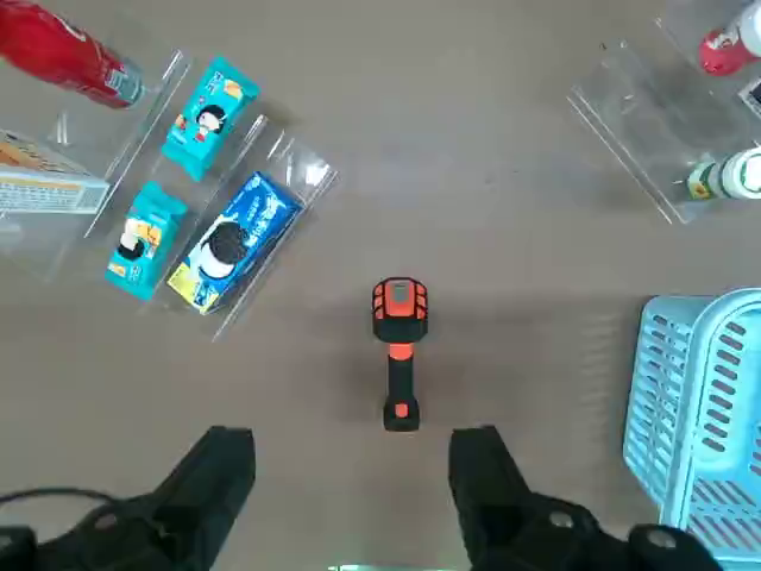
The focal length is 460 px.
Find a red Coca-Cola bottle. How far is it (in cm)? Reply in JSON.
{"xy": [41, 42], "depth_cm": 34.1}
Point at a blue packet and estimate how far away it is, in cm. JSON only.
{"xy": [244, 232], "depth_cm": 54.6}
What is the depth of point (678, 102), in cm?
58.9
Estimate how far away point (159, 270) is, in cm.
53.4
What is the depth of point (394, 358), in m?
0.582
